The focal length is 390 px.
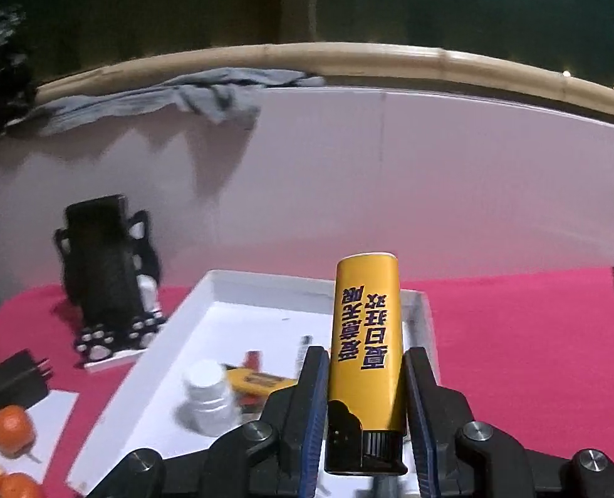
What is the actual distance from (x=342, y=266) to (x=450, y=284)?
1.304 ft

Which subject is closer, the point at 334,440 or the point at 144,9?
the point at 334,440

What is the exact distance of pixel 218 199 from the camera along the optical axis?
44.6 cm

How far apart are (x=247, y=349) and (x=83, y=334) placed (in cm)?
17.1

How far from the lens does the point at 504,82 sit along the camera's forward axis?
435 mm

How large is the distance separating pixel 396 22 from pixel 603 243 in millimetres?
499

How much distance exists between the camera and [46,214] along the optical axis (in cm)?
43.2

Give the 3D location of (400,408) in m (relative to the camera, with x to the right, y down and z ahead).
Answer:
(0.026, 0.046, 0.103)

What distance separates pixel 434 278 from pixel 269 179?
0.841 ft

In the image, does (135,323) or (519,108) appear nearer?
(135,323)

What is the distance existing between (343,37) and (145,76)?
11.73 inches

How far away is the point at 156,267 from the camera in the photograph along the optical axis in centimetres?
43.5

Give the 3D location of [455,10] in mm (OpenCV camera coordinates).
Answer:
(232, -408, 525)

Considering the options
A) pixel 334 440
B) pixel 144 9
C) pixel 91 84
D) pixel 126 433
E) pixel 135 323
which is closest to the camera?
pixel 334 440

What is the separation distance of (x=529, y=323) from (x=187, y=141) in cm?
45.6

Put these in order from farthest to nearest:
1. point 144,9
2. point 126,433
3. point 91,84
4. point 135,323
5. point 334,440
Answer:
point 144,9 → point 91,84 → point 135,323 → point 126,433 → point 334,440

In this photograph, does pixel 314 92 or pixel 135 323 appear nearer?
pixel 135 323

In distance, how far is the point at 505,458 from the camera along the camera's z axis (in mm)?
59

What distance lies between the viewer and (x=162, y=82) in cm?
40.3

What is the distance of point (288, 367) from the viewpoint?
0.359 meters

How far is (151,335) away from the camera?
14.17 inches

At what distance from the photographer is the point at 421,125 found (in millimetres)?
423

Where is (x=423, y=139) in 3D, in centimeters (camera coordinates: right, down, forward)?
(13.5, -13.1, 42.9)
